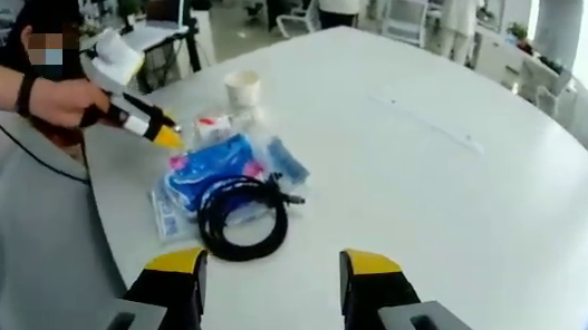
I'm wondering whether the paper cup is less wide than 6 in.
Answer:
Yep
